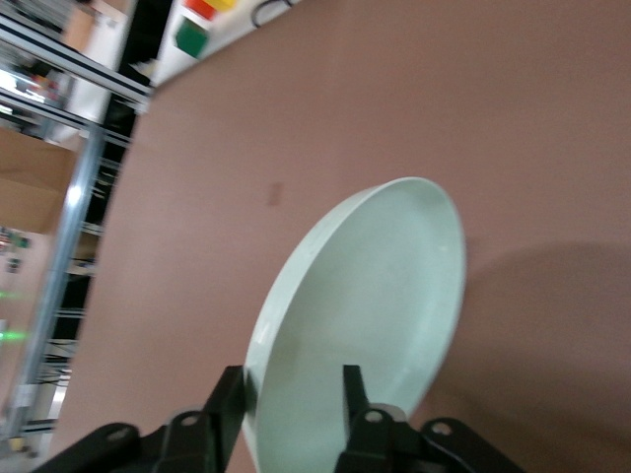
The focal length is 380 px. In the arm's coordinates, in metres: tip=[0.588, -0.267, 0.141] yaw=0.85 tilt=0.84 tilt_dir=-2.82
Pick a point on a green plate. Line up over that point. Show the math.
Green plate: pixel (375, 297)
Going straight down, the gripper lands at: (428, 374)
Error right in the image ≈ -0.001 m
Error up in the image ≈ 0.045 m
Image right, in the arm's axes = (cos(yaw), sin(yaw)) = (cos(0.85), sin(0.85)) = (0.660, 0.751)
Image up, in the arm's axes = (-sin(yaw), cos(yaw)) = (-0.751, 0.660)
Move = error right * image right + error up * image up = -0.001 * (0.660, 0.751) + 0.045 * (-0.751, 0.660) = (-0.034, 0.029) m
New position = tip + move = (0.588, -0.267) + (-0.034, 0.029) = (0.554, -0.238) m
Distance to move = sqrt((-0.034)^2 + 0.029^2) = 0.045 m
Already lined up (within 0.02 m)? 0.045 >= 0.02, so no
